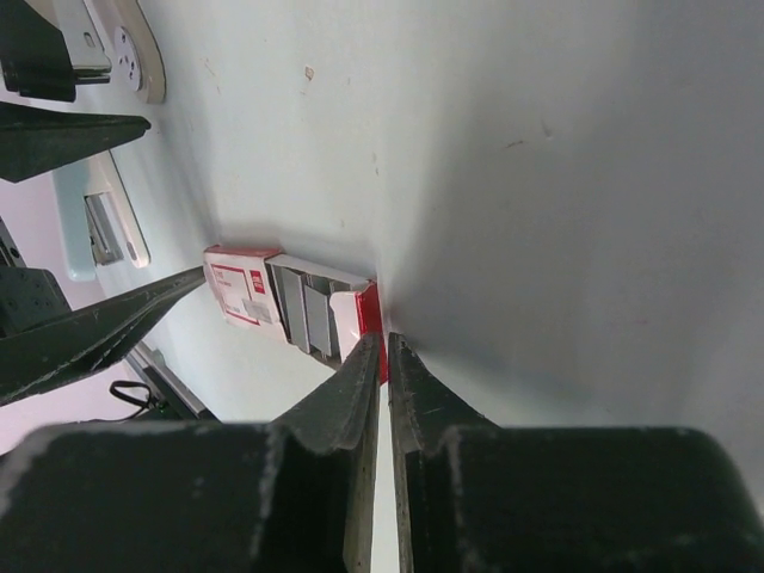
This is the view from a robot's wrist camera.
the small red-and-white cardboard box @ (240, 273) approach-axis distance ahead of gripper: 2 in
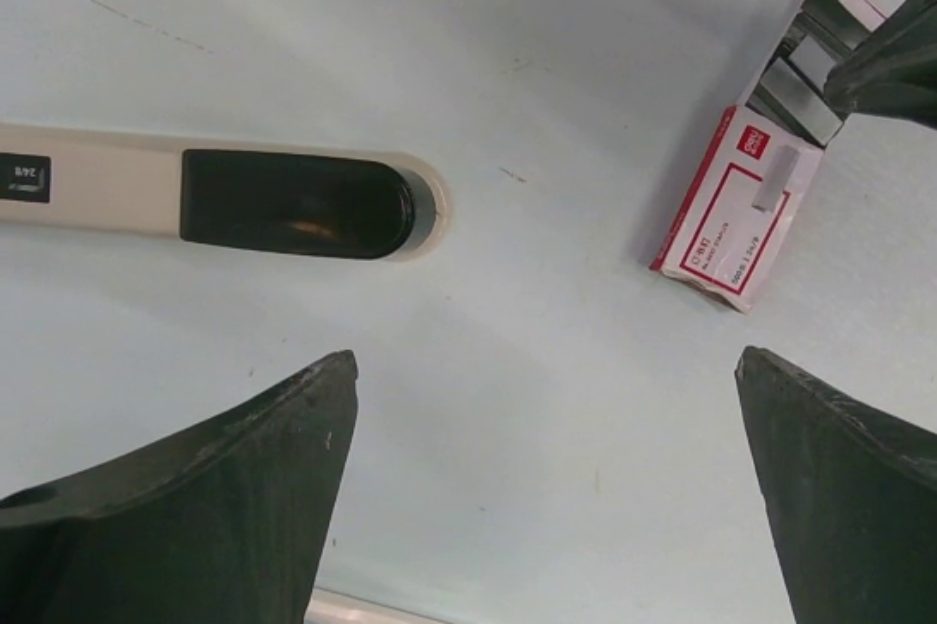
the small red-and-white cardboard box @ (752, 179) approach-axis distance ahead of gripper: 4 in
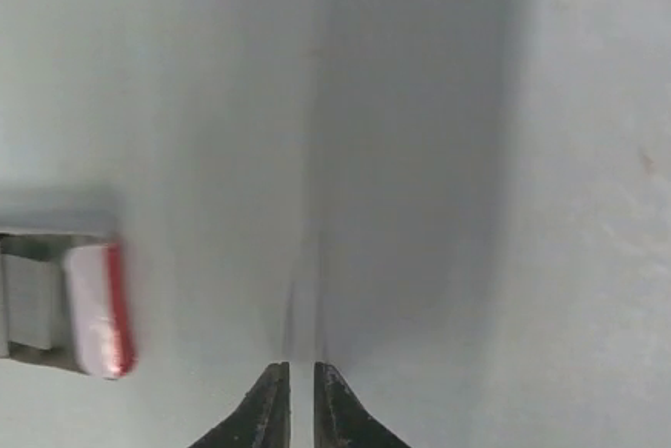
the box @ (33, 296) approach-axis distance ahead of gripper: 1 in
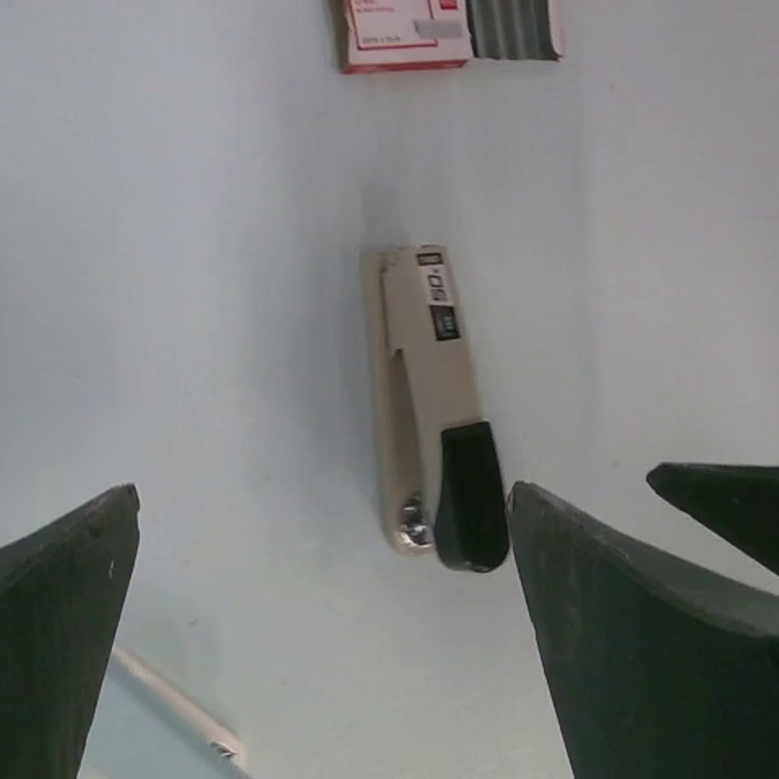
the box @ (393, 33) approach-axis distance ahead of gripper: 9 in
